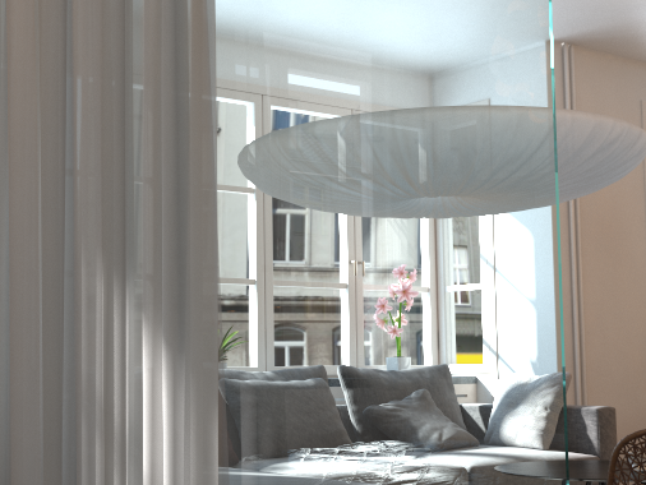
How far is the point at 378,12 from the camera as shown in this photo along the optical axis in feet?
8.90

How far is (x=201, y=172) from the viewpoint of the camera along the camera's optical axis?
1763 millimetres

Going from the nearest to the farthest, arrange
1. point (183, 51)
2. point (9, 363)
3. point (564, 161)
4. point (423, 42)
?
1. point (9, 363)
2. point (183, 51)
3. point (423, 42)
4. point (564, 161)

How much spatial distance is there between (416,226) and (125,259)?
42.0 inches

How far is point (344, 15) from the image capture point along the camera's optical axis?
111 inches

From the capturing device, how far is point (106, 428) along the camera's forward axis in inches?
61.3

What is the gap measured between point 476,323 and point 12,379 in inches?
46.5

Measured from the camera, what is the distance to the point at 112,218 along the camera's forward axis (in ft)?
5.25

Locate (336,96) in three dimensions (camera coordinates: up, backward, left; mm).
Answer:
(362, -2819, -32)

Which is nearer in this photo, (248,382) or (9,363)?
(9,363)

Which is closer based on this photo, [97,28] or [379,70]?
[97,28]

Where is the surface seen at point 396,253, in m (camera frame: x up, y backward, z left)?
(-0.03, -2.62, -0.17)

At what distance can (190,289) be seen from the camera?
1.73 m

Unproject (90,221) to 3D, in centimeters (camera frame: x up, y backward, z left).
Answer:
(3, -158, 33)

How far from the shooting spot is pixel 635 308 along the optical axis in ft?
23.4

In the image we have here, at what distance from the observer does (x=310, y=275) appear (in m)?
2.86

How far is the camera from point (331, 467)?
2.75m

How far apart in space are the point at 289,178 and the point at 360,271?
0.38 metres

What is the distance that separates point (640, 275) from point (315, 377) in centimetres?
480

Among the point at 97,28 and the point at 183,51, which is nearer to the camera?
the point at 97,28

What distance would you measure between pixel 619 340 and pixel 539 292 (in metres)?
4.93

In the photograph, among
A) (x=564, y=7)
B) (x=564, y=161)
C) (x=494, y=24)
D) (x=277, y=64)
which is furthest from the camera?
(x=564, y=7)

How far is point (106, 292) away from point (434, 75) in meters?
1.20
